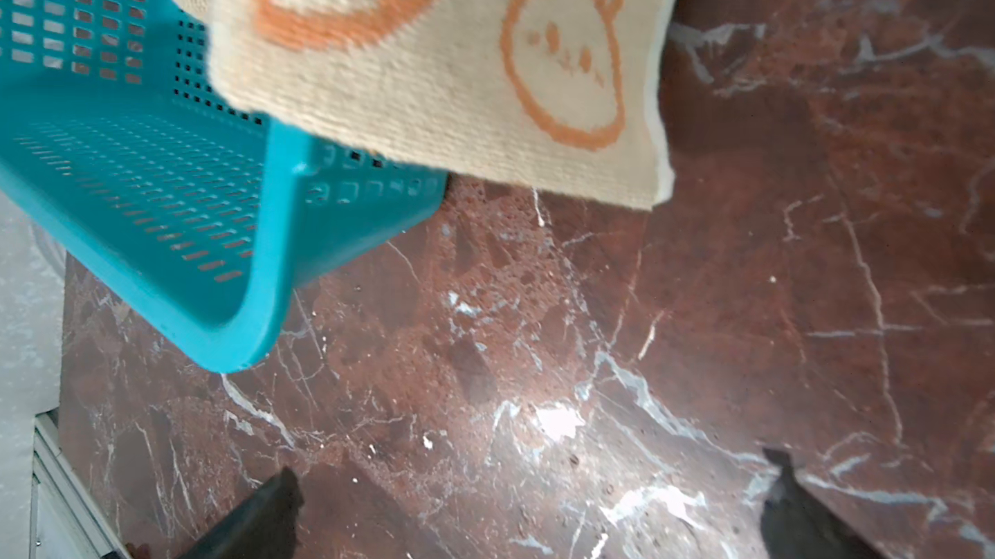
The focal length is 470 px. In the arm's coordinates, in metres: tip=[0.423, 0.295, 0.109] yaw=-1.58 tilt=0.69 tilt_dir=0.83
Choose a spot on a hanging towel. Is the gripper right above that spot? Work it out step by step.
Hanging towel: pixel (451, 28)
Going straight down, the gripper lands at: (652, 365)
Gap right in the image ≈ -0.012 m
Gap up in the image ≈ 0.088 m
Image right, in the arm's axes = (cos(yaw), sin(yaw)) = (cos(-1.58), sin(-1.58)) = (-0.009, -1.000)
Image up, in the arm's axes = (-sin(yaw), cos(yaw)) = (1.000, -0.009)
Move = gap right * image right + gap up * image up = -0.012 * (-0.009, -1.000) + 0.088 * (1.000, -0.009) = (0.088, 0.011) m
Goal = tip + move = (0.423, 0.295) + (0.088, 0.011) = (0.511, 0.306) m
Distance to move = sqrt(0.088^2 + 0.011^2) = 0.089 m
Lined up (within 0.02 m)? 0.089 >= 0.02, so no
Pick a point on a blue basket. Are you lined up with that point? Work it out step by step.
Blue basket: pixel (126, 187)
Going straight down, the gripper lands at: (652, 365)
Gap right in the image ≈ -0.200 m
Gap up in the image ≈ 0.065 m
Image right, in the arm's axes = (cos(yaw), sin(yaw)) = (cos(-1.58), sin(-1.58)) = (-0.009, -1.000)
Image up, in the arm's axes = (-sin(yaw), cos(yaw)) = (1.000, -0.009)
Move = gap right * image right + gap up * image up = -0.200 * (-0.009, -1.000) + 0.065 * (1.000, -0.009) = (0.067, 0.199) m
Goal = tip + move = (0.423, 0.295) + (0.067, 0.199) = (0.490, 0.494) m
Distance to move = sqrt(0.067^2 + 0.199^2) = 0.210 m
Lined up (within 0.02 m)? 0.210 >= 0.02, so no
